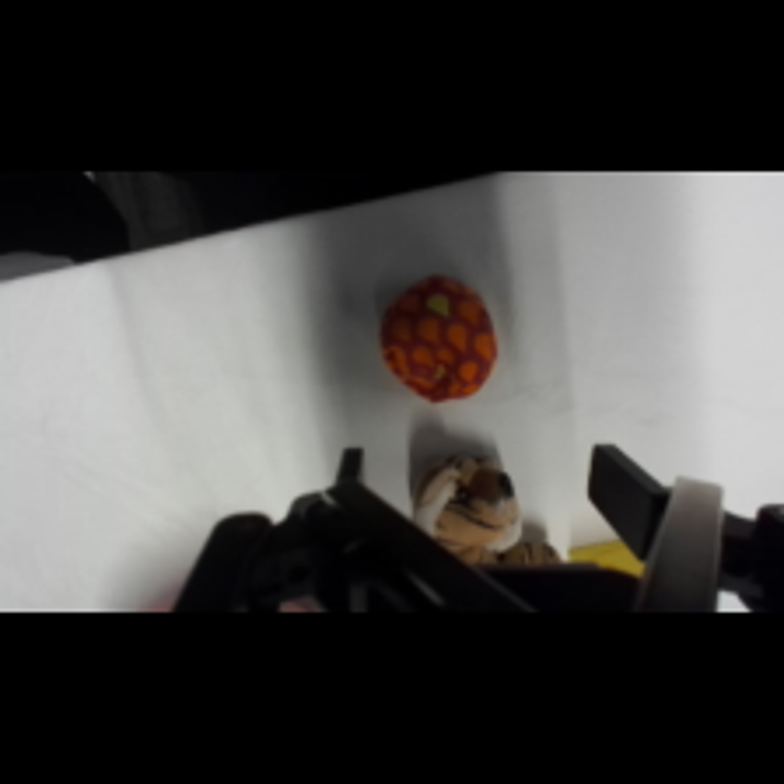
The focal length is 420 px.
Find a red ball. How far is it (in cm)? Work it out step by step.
Pixel: (439, 337)
Edge pixels: (439, 278), (439, 400)
Span in the image = 400 - 278 = 122 px
Real span ≈ 6.6 cm
Distance = focal length · real span / span in the image = 420 · 6.6 / 122 = 22.7 cm
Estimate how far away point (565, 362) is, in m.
0.263
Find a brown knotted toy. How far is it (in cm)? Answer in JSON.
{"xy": [467, 502], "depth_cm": 23.0}
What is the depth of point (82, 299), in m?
0.248
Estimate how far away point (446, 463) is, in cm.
24.3
